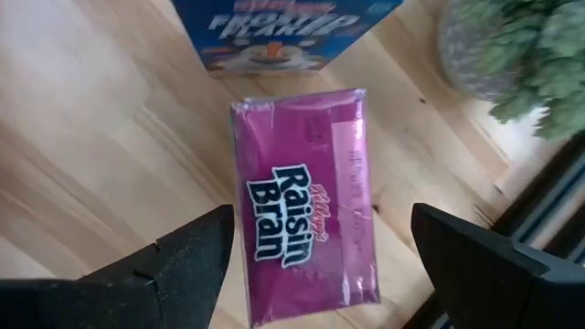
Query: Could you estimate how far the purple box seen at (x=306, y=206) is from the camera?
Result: ~3.6 inches
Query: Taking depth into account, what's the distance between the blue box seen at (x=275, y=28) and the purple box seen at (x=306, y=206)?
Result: ~2.7 inches
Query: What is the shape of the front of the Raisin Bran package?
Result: The front of the package is roughly rectangular.
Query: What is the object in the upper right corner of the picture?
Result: A green plant
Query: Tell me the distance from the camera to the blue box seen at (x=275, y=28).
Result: ~4.4 inches
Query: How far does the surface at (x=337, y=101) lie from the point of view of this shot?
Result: ~3.6 inches
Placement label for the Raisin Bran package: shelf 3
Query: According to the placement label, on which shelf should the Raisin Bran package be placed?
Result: Shelf 3
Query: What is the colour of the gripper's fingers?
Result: Black
